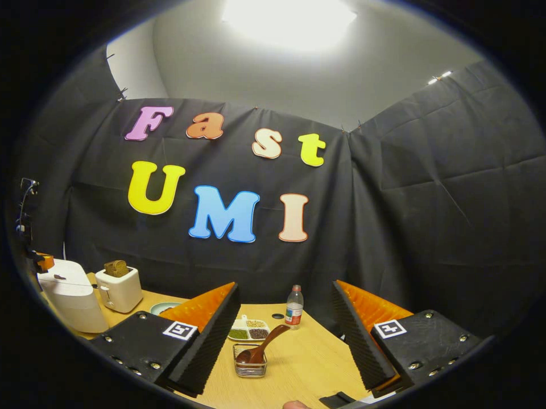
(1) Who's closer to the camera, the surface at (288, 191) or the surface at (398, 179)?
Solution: The surface at (398, 179).
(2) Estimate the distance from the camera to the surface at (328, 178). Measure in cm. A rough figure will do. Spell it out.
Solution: One hundred fourteen centimetres.
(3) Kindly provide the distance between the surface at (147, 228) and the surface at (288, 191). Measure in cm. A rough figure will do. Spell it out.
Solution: Eighty-four centimetres.
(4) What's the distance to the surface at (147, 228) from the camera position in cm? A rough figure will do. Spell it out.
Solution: Eighty centimetres.
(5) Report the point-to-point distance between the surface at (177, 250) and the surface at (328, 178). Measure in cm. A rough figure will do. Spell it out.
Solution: One hundred three centimetres.
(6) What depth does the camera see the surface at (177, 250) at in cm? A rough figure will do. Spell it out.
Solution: Eighty-three centimetres.
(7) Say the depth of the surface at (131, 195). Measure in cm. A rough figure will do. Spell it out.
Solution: Seventy-eight centimetres.
